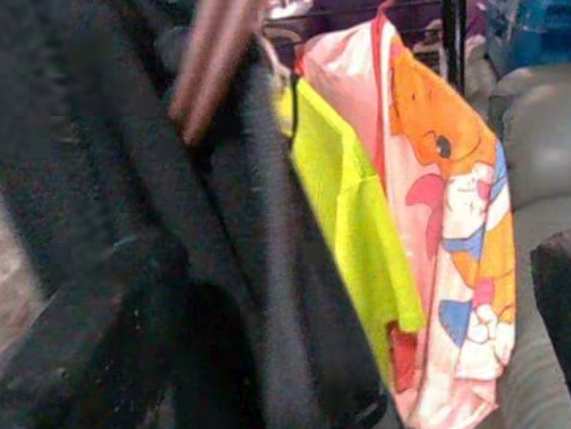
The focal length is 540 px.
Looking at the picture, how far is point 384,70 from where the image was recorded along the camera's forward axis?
2.027 feet

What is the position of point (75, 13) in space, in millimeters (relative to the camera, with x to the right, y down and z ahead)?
(-36, -34, 93)

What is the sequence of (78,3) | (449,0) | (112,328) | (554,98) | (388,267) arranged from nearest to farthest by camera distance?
(112,328)
(78,3)
(388,267)
(554,98)
(449,0)

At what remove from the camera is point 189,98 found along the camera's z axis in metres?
0.098

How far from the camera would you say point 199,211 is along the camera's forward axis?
10.5cm

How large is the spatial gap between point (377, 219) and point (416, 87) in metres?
0.171

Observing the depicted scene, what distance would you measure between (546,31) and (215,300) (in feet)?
3.568

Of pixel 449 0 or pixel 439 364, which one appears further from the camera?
pixel 449 0

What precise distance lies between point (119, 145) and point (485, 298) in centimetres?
59.6

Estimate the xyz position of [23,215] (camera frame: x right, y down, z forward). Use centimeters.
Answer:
(-4.3, 0.0, 9.1)

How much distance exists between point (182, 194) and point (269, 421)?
47 millimetres

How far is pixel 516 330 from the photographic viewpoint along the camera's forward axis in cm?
61.7

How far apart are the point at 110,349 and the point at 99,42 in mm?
55

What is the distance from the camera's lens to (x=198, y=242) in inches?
4.11

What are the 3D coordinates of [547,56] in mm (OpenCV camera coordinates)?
(519, -313, 1010)

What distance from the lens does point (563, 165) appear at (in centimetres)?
78.4

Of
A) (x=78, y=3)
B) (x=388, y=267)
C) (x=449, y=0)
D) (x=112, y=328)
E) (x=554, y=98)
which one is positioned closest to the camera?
(x=112, y=328)

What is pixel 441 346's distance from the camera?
64.6cm

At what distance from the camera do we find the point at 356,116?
656 mm

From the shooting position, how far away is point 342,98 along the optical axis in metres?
0.666

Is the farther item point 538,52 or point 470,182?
point 538,52

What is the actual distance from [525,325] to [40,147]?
0.637 metres

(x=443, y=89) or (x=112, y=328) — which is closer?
(x=112, y=328)
